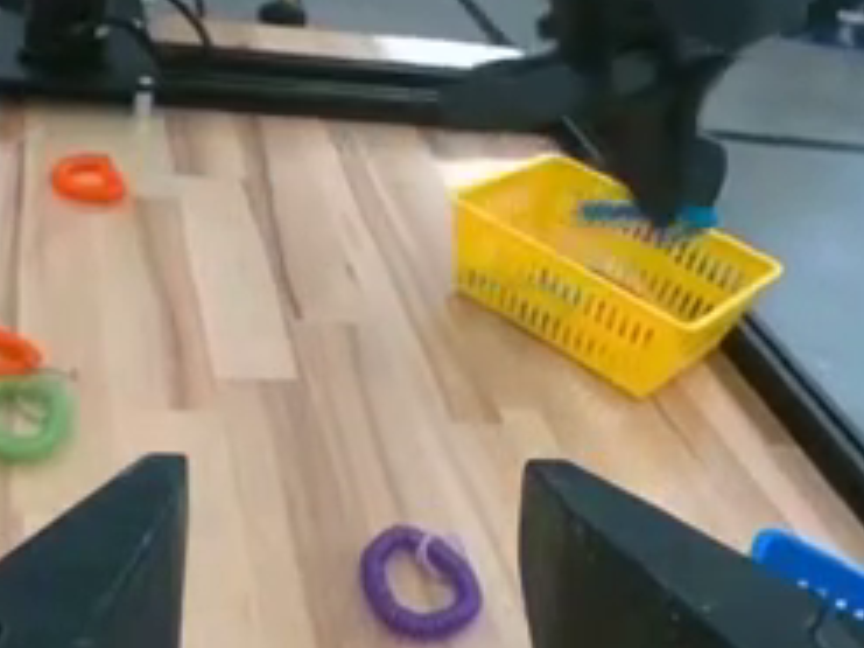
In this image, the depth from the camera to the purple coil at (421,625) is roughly 42.6 centimetres.
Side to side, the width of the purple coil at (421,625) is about 4.9 centimetres.
